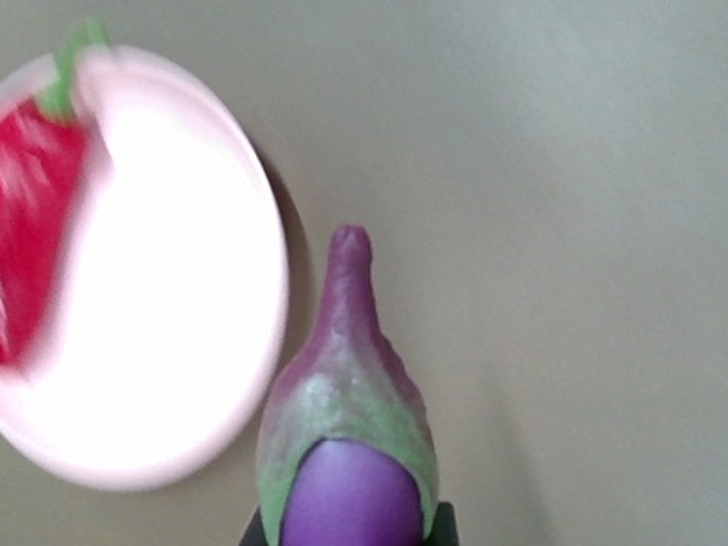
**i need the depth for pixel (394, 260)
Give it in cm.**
Looks like 30.6 cm.

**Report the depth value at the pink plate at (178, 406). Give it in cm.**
It's about 33.0 cm away.

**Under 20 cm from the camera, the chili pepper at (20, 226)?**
no

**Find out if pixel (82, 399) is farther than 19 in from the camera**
no

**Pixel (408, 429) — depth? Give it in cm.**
Pixel (408, 429) sits about 13.2 cm away.

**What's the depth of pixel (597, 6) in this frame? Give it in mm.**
Around 277 mm.

